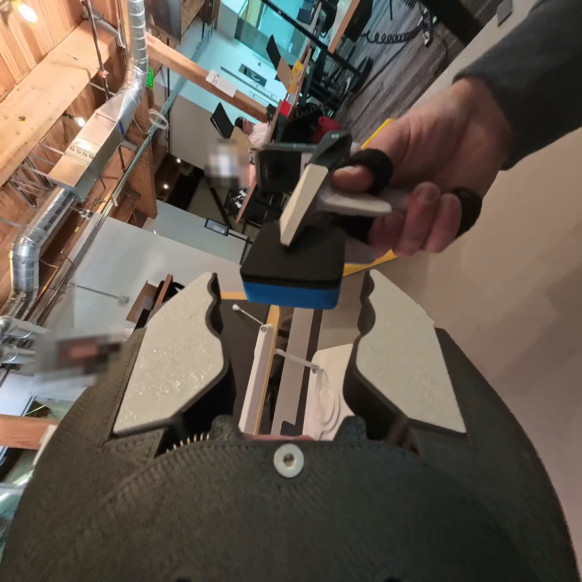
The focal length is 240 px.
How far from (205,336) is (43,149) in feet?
15.279

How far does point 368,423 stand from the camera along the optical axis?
6.9cm

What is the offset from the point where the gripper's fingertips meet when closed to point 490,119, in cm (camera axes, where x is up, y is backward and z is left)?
(10.9, -2.8, -14.0)

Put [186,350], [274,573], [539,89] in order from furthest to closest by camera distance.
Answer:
1. [539,89]
2. [186,350]
3. [274,573]

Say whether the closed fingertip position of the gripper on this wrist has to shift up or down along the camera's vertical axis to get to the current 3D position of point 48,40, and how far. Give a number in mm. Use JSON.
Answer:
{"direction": "up", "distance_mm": 2871}

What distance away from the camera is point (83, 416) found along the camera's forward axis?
0.198 feet

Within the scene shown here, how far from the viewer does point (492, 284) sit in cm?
27.5

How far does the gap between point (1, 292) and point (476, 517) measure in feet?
15.524

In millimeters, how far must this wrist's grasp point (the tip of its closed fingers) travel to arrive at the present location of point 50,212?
3761

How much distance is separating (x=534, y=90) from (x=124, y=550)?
27.9 cm

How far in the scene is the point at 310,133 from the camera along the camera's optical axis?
3.199 meters

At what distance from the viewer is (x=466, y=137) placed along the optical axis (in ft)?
0.575

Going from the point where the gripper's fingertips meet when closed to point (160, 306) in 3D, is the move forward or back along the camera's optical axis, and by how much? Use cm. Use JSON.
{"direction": "forward", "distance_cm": 142.9}

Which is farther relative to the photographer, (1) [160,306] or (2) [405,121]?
(1) [160,306]

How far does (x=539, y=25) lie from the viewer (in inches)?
5.98

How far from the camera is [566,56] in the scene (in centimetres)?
14.7

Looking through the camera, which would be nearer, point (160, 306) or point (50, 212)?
point (160, 306)

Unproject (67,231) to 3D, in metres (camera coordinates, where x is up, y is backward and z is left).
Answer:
(0.852, -3.491, 3.196)

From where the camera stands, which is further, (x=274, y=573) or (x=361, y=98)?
(x=361, y=98)

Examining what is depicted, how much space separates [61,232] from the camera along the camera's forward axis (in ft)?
11.353

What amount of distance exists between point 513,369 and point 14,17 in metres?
4.573

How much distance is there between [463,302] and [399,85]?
2.673 meters

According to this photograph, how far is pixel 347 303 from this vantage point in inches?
20.63

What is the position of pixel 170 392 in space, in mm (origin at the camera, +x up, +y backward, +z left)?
(-27, -66, 32)

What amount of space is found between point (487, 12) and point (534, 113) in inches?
86.19

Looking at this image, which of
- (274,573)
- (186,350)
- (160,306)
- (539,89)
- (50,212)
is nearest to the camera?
(274,573)

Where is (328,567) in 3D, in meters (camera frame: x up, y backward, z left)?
(-0.042, -0.037, -0.006)
